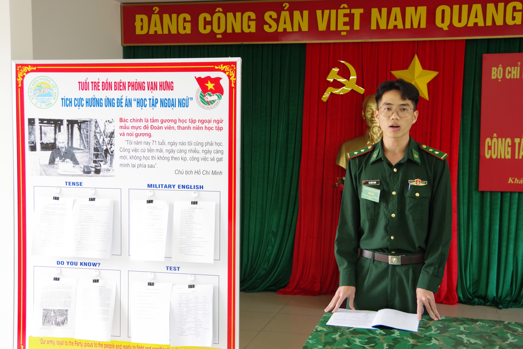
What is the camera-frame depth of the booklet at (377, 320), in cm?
328.8
